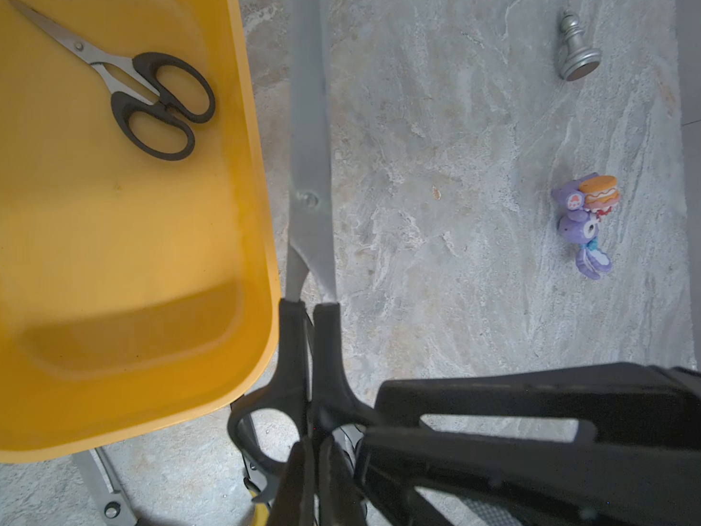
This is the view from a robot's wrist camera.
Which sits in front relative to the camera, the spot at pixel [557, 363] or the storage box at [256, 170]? storage box at [256, 170]
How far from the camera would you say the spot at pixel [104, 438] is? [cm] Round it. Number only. 14
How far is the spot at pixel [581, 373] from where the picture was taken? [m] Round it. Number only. 0.09
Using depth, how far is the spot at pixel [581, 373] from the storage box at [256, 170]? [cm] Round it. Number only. 15
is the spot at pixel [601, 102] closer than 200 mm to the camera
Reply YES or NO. NO
